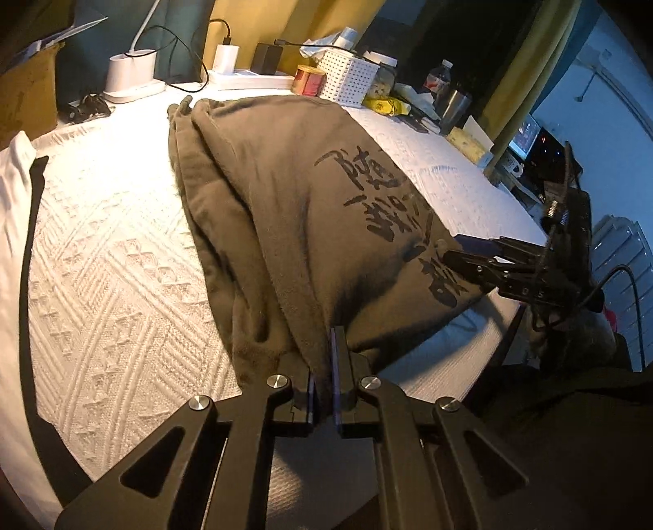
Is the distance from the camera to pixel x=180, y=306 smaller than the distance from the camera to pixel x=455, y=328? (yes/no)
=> yes
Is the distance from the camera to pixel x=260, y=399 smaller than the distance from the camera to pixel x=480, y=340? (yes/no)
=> yes
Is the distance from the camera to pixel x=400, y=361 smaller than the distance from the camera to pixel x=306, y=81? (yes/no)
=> yes
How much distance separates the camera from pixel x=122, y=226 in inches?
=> 5.2 inches
